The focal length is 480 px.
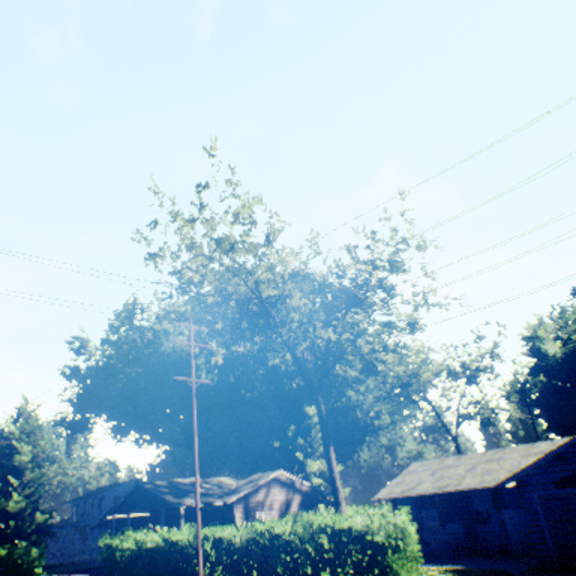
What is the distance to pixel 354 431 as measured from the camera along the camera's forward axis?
2767 inches

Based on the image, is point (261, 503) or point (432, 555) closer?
point (432, 555)

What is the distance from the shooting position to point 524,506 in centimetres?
2224

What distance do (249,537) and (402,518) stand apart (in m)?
7.31

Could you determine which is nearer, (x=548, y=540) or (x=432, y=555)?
(x=548, y=540)

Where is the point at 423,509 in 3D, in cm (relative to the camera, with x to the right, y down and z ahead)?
(834, 1392, 3035)

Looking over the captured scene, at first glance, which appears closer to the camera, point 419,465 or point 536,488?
point 536,488

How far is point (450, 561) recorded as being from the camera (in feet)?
85.8

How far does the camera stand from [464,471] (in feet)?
101

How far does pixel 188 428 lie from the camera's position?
221 feet

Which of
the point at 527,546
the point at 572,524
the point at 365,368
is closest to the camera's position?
the point at 572,524

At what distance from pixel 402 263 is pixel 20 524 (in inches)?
1886

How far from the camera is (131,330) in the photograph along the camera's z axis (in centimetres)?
7021

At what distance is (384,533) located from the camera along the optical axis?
631 inches

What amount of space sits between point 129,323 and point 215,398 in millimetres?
22660

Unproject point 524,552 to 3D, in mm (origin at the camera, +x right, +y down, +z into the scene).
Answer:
(12467, 14207, 26211)

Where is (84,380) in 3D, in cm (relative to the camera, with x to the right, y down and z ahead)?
(-3107, 1429, 7100)

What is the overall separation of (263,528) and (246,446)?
48109 millimetres

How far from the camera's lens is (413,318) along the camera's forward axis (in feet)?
119

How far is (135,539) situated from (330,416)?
50406 mm

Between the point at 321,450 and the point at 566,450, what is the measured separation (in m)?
43.2

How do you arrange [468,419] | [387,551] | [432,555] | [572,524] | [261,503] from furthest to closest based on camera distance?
[468,419]
[261,503]
[432,555]
[572,524]
[387,551]

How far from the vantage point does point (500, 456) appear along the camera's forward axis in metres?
31.2
